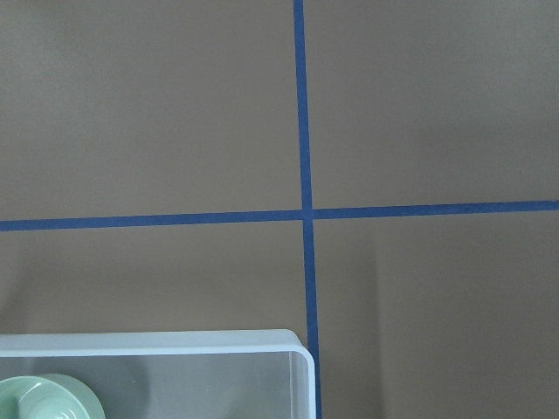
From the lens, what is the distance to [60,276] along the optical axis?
1.264 ft

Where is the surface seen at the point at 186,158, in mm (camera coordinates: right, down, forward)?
(-90, -52, 393)

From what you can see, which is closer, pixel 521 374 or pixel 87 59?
pixel 521 374

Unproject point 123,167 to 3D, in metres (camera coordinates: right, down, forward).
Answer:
(-0.151, -0.043, 0.393)

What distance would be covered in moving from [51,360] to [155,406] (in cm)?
10.8

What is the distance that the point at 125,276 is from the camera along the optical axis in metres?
0.384

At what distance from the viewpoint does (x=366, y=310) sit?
1.233ft

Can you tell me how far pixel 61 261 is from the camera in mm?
387

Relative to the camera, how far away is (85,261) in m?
0.386

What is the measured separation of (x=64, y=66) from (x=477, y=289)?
453 millimetres

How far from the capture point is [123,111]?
398 millimetres

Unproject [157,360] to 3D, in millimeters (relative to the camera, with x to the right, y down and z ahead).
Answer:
(-113, 138, 377)

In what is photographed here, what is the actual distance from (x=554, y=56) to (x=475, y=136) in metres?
0.113

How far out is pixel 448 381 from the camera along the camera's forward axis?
0.368m

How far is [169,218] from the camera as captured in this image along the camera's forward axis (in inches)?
15.27

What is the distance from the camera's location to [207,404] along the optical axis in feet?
1.220

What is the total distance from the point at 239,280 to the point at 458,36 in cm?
31.9

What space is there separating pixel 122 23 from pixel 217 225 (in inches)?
8.89

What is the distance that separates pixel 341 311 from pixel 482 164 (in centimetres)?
19.2
